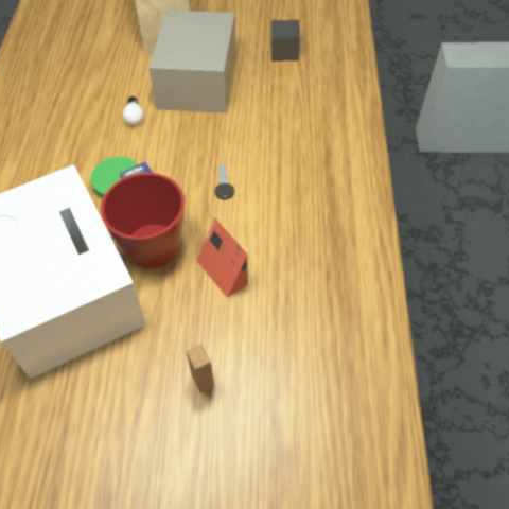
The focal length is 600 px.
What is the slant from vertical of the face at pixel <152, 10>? 0 deg
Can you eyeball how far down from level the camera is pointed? 56 deg
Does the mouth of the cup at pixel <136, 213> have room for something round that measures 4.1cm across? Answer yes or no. Yes
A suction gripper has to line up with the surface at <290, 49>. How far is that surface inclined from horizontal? 90 deg
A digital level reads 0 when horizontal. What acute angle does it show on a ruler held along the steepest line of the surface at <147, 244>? 82 deg
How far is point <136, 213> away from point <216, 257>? 9.9cm
